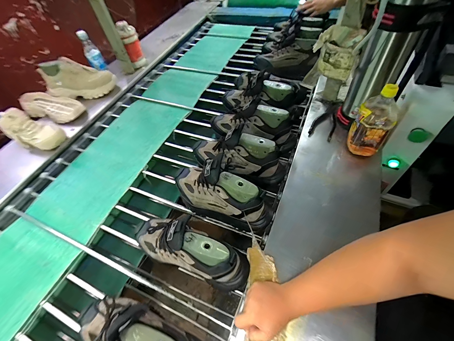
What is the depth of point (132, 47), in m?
1.052
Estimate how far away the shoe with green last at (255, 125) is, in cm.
70.7
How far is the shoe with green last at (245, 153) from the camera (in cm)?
65.4
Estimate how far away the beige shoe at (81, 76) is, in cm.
99.8
